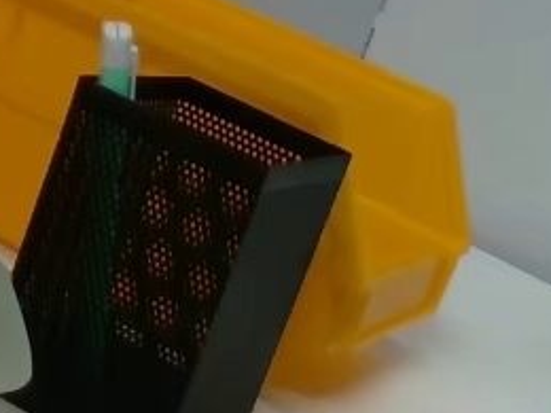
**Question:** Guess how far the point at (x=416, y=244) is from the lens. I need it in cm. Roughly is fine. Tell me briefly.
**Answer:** Looks like 59 centimeters.

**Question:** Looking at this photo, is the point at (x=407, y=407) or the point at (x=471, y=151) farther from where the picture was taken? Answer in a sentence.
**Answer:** That would be the point at (x=471, y=151).

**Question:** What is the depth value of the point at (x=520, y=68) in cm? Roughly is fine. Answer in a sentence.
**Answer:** I'd estimate 88 centimeters.

